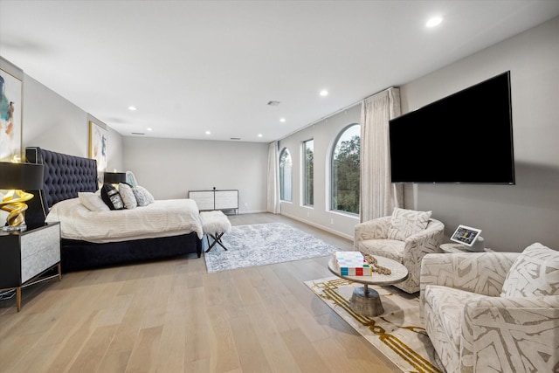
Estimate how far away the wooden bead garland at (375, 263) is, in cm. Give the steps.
Edge pixels: (360, 252), (388, 275)
Physical span ≈ 31.4 cm
Apparent span = sqrt((388 - 360)^2 + (275 - 252)^2) = 36 px
Focal length ≈ 230 px
Depth = focal length * physical span / apparent span = 230 * 31.4 / 36 = 200.6 cm
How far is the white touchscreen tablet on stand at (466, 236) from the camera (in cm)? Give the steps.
Edge pixels: (450, 238), (481, 238)
Physical span ≈ 29.1 cm
Apparent span = 481 - 450 = 31 px
Depth = focal length * physical span / apparent span = 230 * 29.1 / 31 = 215.9 cm
